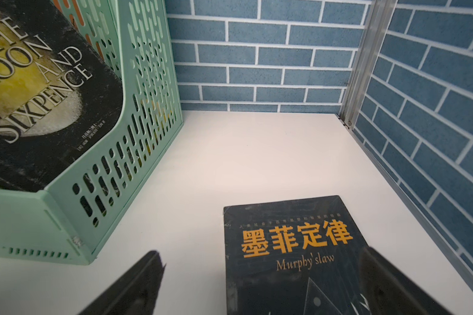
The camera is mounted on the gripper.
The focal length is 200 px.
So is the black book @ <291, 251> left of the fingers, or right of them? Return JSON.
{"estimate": "right"}
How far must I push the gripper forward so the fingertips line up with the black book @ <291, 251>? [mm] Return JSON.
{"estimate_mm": 75}
